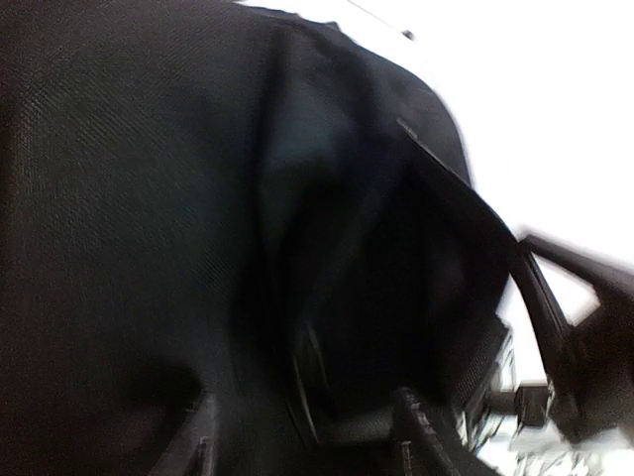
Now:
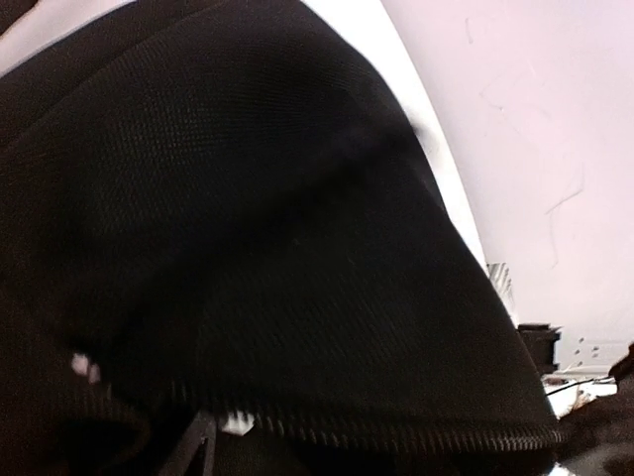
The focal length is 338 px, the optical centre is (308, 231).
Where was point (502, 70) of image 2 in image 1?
[526, 166]
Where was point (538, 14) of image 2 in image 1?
[558, 121]
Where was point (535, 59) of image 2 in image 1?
[552, 158]
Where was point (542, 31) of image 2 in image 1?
[560, 135]
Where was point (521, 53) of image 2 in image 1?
[542, 152]
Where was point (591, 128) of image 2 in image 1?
[594, 215]
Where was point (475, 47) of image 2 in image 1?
[507, 145]
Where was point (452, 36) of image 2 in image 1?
[489, 135]
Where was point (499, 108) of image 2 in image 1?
[520, 197]
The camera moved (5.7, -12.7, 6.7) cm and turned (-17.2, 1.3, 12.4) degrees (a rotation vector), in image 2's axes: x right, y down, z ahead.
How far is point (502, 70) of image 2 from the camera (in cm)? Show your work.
Same point in image 1: (526, 166)
Lens distortion: too large to triangulate
Depth by eye ≈ 44.6 cm
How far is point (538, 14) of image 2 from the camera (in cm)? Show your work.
Same point in image 1: (558, 121)
Lens distortion: too large to triangulate
Depth by eye ≈ 36.0 cm
